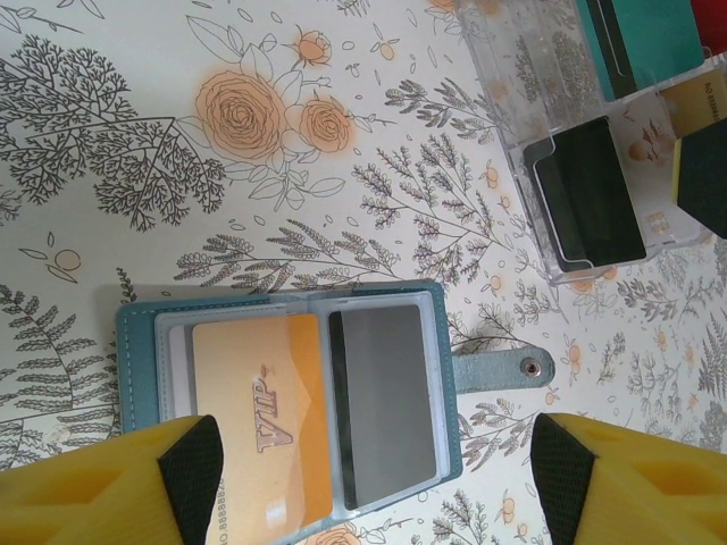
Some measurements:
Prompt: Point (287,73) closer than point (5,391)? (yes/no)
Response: No.

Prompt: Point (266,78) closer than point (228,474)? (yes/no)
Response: No.

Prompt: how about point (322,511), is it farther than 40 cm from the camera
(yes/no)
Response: No.

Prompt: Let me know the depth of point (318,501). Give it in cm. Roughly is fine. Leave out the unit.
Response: 18

